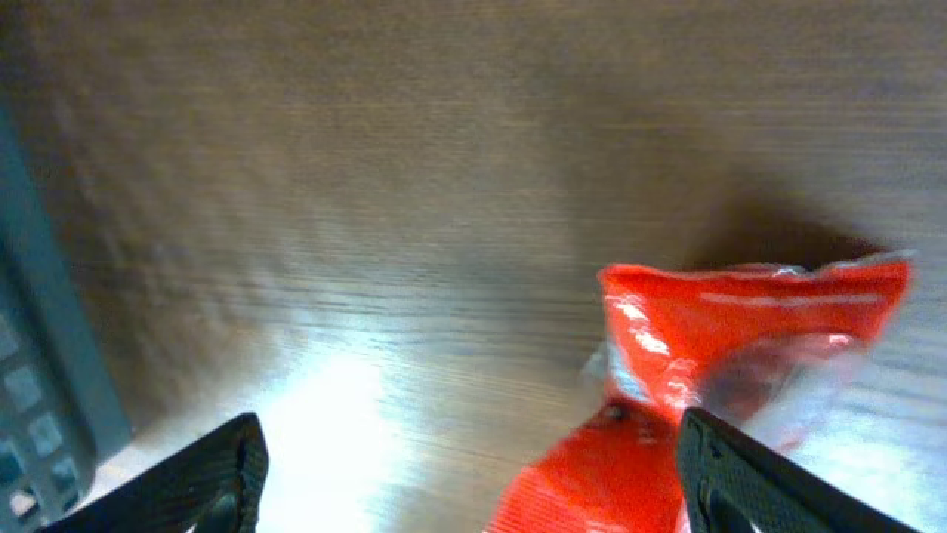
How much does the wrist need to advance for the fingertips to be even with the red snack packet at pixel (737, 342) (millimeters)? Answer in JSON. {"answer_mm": 37}
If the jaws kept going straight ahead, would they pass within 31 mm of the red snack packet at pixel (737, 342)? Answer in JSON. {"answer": false}
